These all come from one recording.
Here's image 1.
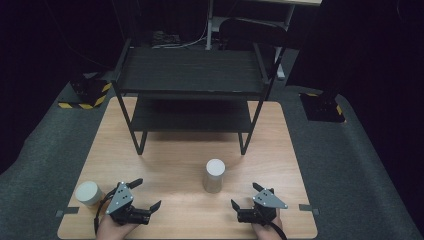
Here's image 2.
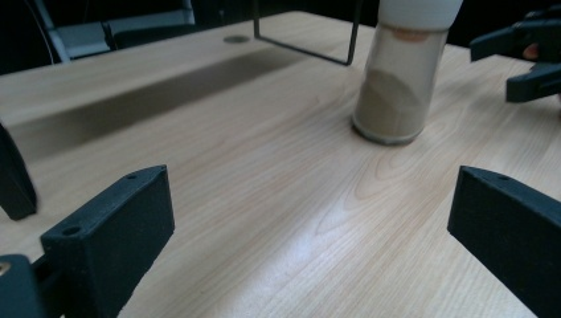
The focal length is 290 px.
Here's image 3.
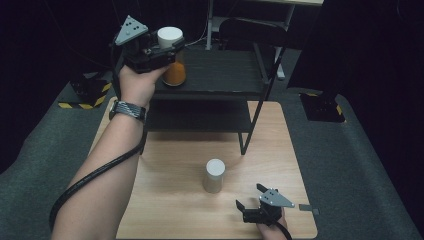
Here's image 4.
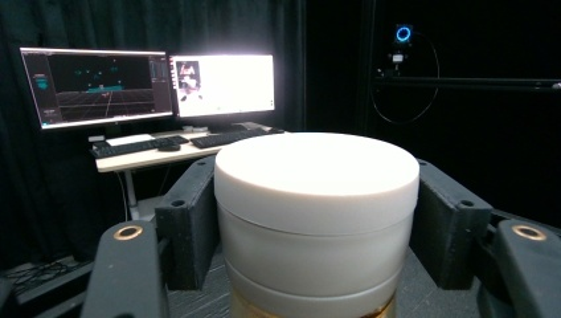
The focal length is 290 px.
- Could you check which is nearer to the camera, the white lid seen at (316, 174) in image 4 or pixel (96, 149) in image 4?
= white lid seen at (316, 174) in image 4
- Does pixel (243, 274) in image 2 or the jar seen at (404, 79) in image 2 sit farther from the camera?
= jar seen at (404, 79) in image 2
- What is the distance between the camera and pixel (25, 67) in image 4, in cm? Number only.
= 116.2
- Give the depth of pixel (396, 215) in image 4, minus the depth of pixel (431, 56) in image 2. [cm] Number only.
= -24.8
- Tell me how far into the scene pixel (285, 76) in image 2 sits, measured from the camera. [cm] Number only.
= 53.7
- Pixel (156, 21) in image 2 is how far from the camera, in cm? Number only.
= 142.6
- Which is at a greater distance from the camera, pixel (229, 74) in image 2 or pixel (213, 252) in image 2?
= pixel (229, 74) in image 2
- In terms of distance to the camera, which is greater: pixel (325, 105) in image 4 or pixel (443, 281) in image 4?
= pixel (325, 105) in image 4
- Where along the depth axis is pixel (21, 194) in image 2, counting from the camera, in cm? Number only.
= 25.5
